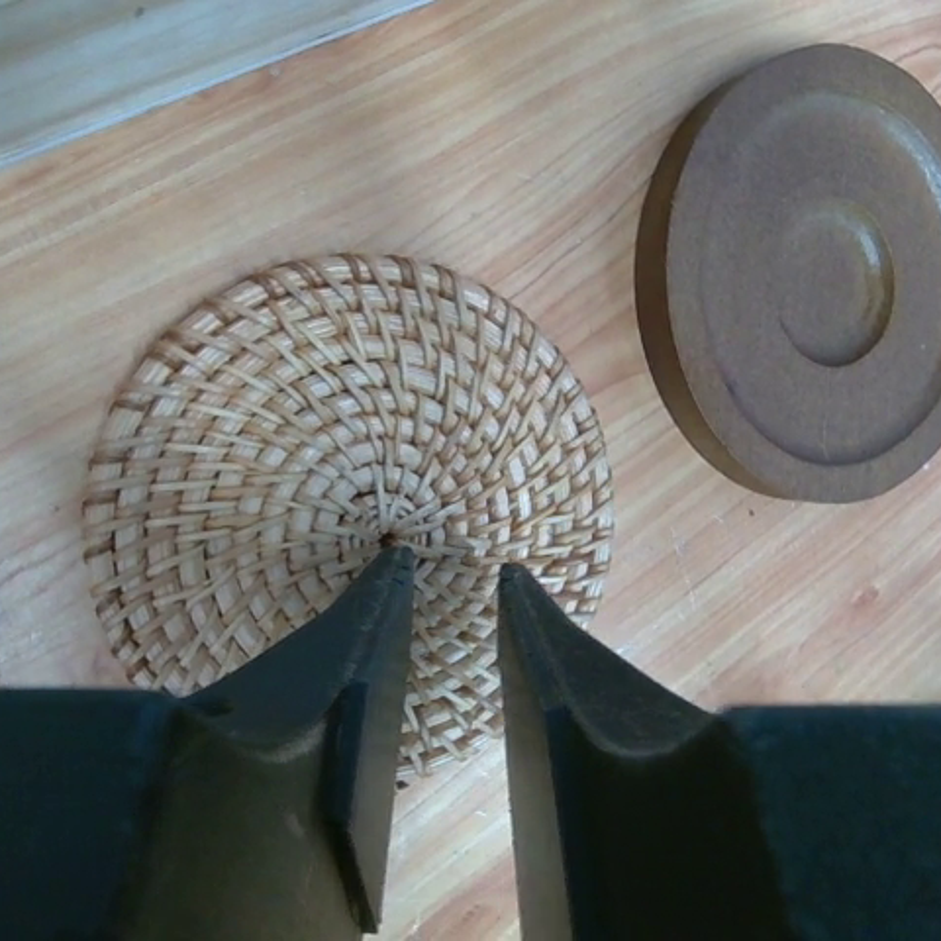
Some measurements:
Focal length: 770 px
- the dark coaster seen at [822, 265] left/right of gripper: right
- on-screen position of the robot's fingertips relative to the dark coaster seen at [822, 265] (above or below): below
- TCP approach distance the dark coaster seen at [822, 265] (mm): 81
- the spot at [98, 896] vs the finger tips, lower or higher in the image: lower
